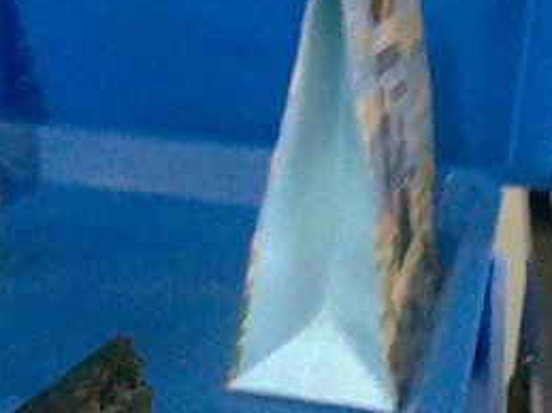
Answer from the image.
Query: What's the distance from my viewpoint to the edge-on bag at (354, 182) in centimeters? Round it. Digits only.
Result: 27
Query: How far does the camera sit from the spot at pixel (71, 201) in centimeters? Round it. Digits only.
Result: 47
Query: I'd like the distance from the camera to the spot at pixel (425, 156). [centimeters] Round it. Digits only.
Result: 36
Query: What's farther from the viewpoint: the spot at pixel (71, 341) or the spot at pixel (90, 194)?
Result: spot at pixel (90, 194)
Query: Camera-wise, the spot at pixel (399, 152) or the spot at pixel (440, 203), which is closer?
Result: spot at pixel (399, 152)
Query: Estimate how far from the lens the spot at pixel (50, 22) is. [centimeters] Round it. Digits only.
Result: 48
